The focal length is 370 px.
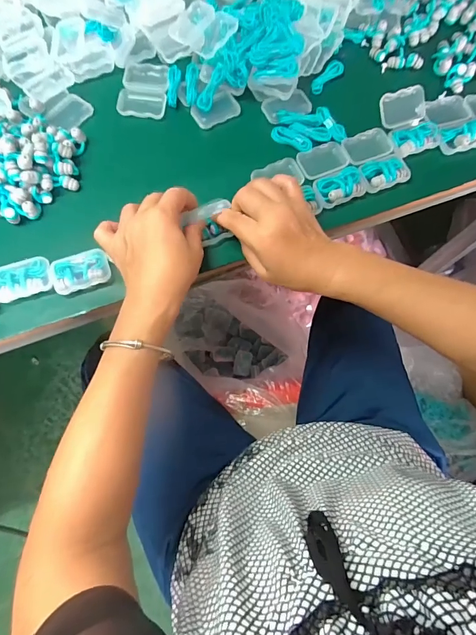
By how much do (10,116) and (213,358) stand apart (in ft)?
1.917

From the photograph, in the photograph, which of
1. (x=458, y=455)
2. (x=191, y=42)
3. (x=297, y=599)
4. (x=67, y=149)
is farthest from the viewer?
(x=458, y=455)

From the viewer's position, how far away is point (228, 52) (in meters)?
0.426

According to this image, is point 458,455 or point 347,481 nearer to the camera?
point 347,481

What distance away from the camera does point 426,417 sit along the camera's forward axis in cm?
98.5

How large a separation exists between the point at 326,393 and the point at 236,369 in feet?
1.098

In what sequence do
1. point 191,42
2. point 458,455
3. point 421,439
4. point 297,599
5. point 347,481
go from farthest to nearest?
point 458,455, point 421,439, point 191,42, point 347,481, point 297,599

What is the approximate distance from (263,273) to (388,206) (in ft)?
0.597

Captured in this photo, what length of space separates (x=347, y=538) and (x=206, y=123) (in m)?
0.439

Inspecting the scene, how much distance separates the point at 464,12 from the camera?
19.86 inches

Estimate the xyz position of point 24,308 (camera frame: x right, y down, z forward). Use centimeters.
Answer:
(-21.3, -0.9, 37.3)

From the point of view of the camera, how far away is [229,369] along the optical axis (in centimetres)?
86.2

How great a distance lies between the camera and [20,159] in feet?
1.232

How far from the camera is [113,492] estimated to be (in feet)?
0.911

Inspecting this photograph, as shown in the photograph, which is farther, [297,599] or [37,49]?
[37,49]

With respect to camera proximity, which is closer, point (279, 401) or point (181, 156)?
point (181, 156)

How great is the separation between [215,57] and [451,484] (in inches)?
19.55

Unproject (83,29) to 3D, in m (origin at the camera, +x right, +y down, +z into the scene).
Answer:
(-0.182, -0.338, 0.437)

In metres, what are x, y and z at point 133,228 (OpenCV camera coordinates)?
(-0.092, -0.078, 0.327)

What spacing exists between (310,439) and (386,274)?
19.8 centimetres

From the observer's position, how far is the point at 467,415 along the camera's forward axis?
0.997 metres

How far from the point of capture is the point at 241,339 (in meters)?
0.892

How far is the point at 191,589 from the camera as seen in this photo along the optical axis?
0.993 feet
